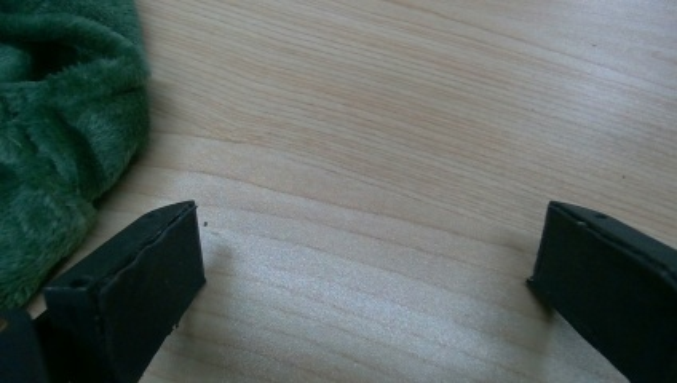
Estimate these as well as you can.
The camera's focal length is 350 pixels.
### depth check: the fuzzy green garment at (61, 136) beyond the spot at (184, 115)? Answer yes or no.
No

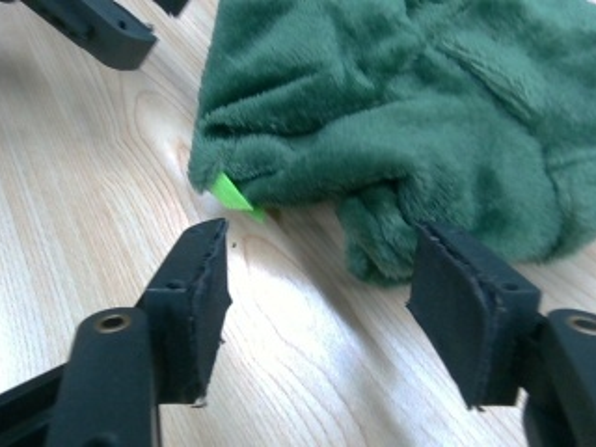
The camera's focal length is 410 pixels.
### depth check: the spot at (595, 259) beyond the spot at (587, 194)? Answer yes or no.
Yes

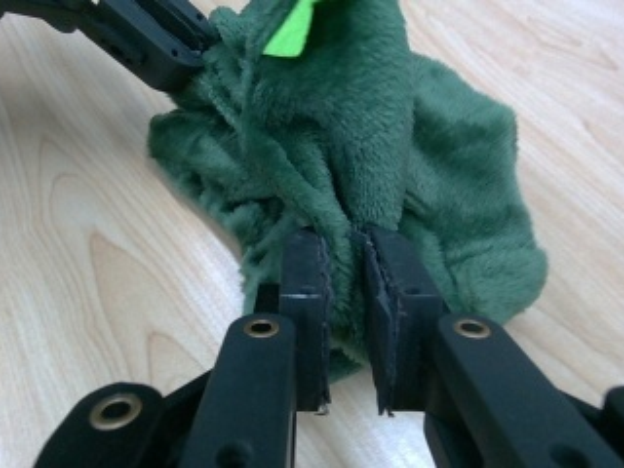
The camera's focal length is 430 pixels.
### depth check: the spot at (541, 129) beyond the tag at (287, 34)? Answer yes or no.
Yes

